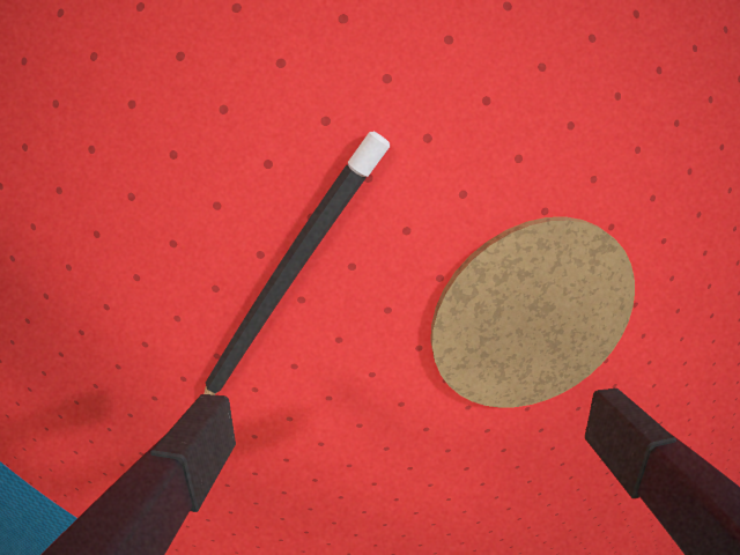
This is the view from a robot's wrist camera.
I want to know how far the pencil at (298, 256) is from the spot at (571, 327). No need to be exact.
12 cm.

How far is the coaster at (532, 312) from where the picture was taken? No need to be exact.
17 cm.

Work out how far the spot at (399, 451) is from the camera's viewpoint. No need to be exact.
21 cm.

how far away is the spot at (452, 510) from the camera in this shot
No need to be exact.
25 cm.

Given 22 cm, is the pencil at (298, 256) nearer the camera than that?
Yes.

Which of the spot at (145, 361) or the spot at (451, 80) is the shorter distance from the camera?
The spot at (451, 80).

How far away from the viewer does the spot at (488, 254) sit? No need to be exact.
16 cm.

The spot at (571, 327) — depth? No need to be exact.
18 cm.

